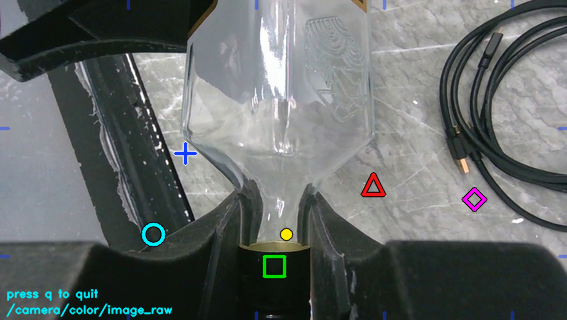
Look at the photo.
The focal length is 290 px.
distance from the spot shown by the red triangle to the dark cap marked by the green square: 18.3 cm
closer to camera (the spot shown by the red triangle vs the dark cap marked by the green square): The dark cap marked by the green square
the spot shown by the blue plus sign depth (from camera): 31.9 cm
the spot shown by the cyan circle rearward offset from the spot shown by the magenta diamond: 7.8 cm
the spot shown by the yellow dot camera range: 12.0 cm
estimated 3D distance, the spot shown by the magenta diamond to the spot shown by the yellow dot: 20.4 cm
